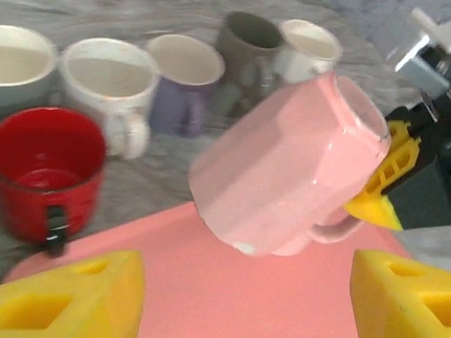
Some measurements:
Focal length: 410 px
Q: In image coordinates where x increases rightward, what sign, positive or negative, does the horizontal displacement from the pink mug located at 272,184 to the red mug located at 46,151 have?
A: negative
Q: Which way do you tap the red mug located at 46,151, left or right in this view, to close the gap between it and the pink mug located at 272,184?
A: right
